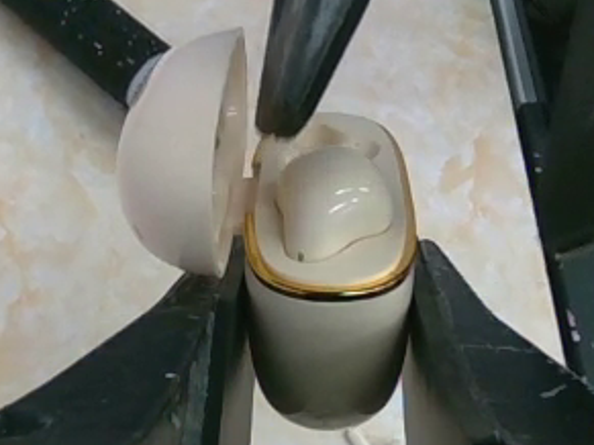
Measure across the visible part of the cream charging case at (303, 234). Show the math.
Physical size ≈ 4.8 cm
Endpoints: (161, 59), (401, 356)
Apparent size = √((401 - 161)² + (356 - 59)²) = 382 px
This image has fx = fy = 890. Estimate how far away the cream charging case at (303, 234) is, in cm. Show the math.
Depth = focal length · physical size / apparent size = 890 · 4.8 / 382 = 11.2 cm
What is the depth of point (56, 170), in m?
0.435
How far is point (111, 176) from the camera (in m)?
0.438
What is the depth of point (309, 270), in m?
0.107
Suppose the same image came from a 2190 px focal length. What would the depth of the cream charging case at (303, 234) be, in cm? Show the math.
Depth = focal length · physical size / apparent size = 2190 · 4.8 / 382 = 27.5 cm
